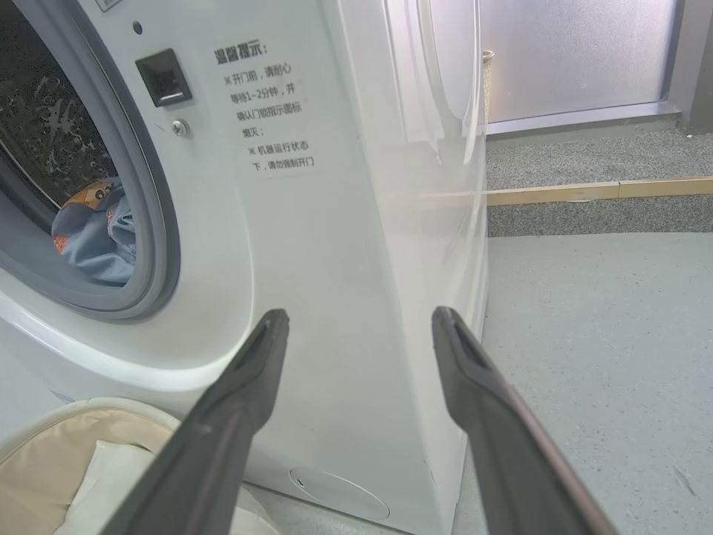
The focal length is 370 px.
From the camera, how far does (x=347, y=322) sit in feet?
0.641

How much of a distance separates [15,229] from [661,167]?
3.185 feet

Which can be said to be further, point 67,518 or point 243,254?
point 67,518

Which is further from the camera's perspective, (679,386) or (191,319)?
(679,386)

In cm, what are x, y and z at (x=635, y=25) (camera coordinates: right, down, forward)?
(59.1, -51.3, 73.8)

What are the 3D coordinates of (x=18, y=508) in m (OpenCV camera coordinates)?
(-0.361, 0.258, 0.373)

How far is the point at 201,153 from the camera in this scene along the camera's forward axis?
0.176 metres

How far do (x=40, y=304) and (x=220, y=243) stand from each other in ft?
1.010

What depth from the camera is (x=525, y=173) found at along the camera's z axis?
75.5cm

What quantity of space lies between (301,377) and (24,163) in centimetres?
39.8

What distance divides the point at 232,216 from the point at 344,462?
0.767ft

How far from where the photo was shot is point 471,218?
15.73 inches

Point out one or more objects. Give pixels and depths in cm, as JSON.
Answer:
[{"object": "white washing machine", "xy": [332, 244], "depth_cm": 16.5}, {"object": "wooden strip", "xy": [666, 186], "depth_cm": 62.8}, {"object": "dark post", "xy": [710, 67], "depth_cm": 66.9}]

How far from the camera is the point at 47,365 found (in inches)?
17.62

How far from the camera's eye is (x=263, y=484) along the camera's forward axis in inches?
17.35

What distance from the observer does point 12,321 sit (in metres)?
0.395

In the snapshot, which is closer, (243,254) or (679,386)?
(243,254)

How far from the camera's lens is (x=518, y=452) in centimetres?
6.6
